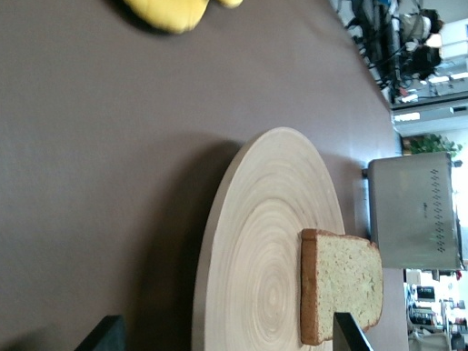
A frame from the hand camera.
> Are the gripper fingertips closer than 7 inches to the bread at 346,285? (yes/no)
No
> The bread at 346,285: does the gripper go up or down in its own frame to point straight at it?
Down
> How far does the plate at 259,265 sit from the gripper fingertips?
5.0 inches
